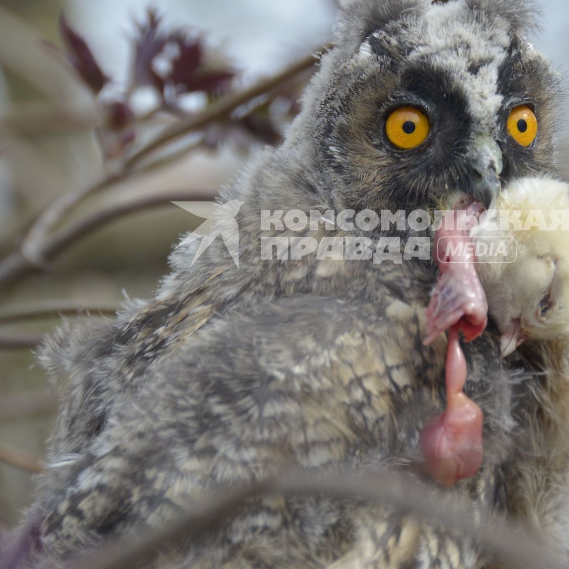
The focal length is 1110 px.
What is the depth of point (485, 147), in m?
0.38
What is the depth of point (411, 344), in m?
0.35
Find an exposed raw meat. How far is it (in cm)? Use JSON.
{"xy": [455, 318], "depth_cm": 33.6}
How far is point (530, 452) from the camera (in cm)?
37.2
